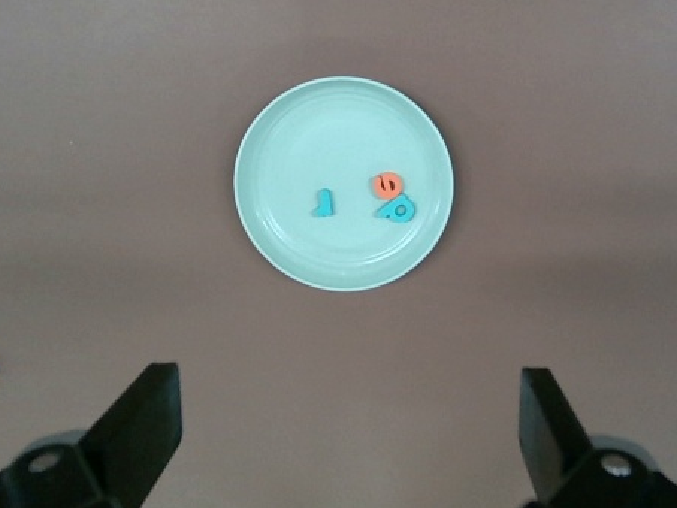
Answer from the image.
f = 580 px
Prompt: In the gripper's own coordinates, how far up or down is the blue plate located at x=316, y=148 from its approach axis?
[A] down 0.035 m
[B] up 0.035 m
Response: [B] up 0.035 m

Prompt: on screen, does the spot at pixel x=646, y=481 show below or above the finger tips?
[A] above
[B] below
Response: [B] below

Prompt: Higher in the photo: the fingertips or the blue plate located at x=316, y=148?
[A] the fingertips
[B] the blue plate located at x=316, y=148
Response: [B] the blue plate located at x=316, y=148

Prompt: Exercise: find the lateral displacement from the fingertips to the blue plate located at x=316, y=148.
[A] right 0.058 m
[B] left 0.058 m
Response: [B] left 0.058 m

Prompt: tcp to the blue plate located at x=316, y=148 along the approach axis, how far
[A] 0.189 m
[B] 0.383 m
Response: [B] 0.383 m

